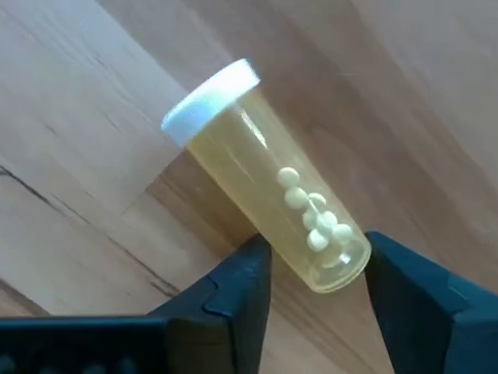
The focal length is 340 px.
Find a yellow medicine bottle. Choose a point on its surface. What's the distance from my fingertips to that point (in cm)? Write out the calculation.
Where the fingertips would meet: pixel (323, 244), depth: about 10.9 cm
Yellow medicine bottle: pixel (263, 178), depth: about 8.9 cm
Ahead = object depth - fingertip depth = 8.9 - 10.9 = -2.0 cm
Right of the fingertips: about -1.8 cm
Down from the fingertips: about -2.1 cm
Distance = sqrt(ahead^2 + right^2 + down^2) = sqrt((-2.0)^2 + (-1.8)^2 + (-2.1)^2) = 3.4 cm
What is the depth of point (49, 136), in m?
0.101
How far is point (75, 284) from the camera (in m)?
0.113
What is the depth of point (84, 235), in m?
0.109
